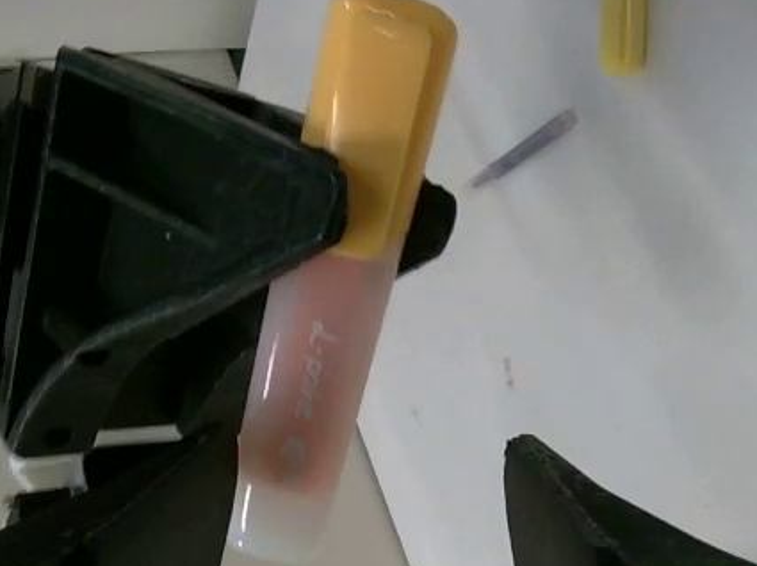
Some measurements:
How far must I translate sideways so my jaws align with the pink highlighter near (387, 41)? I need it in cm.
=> Compared with the fingertips, the pink highlighter near (387, 41) sits off to the side by 0.4 centimeters to the right.
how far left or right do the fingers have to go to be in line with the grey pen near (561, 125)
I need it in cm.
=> The off-center distance of the grey pen near (561, 125) from the gripper centerline is 10.4 centimeters to the right.
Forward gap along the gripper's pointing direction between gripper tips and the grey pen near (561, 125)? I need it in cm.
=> The fingertips would draw level with the grey pen near (561, 125) after a forward move of 30.4 centimeters.
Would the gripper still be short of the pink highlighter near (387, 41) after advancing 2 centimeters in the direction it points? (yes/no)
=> Yes.
